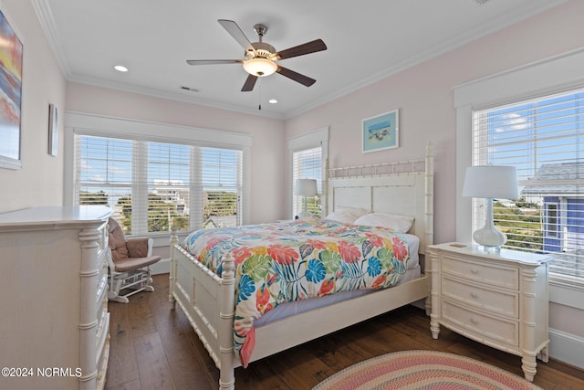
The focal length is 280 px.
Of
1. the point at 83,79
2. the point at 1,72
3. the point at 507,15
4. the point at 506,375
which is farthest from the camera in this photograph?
the point at 83,79

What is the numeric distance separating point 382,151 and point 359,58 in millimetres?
1175

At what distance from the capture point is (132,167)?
4.18m

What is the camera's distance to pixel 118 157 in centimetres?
409

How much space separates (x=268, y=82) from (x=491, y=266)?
3356 millimetres

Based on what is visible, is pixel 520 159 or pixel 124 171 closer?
pixel 520 159

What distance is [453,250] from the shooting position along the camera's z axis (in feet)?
7.75

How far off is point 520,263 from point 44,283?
2.83 meters

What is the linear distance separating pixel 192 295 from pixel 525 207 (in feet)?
9.86

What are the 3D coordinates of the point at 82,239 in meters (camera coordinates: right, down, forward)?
(-0.96, 0.21, 1.27)

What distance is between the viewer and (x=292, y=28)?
264 cm

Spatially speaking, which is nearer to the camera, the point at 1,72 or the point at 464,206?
the point at 1,72

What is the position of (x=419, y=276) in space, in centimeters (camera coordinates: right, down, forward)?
(135, 86, 292)

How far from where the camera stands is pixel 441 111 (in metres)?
3.01

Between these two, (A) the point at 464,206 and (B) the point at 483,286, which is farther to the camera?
(A) the point at 464,206

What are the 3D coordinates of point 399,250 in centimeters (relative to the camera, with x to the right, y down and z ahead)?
(103, 53, 265)

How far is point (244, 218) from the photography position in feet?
16.7

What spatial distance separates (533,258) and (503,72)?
1.64 m

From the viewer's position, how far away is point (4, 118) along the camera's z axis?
163 centimetres

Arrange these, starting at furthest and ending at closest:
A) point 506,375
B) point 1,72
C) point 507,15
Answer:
1. point 507,15
2. point 506,375
3. point 1,72

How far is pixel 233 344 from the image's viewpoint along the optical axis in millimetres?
1729

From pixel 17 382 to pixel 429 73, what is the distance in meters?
3.98

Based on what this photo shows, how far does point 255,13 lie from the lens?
242 cm
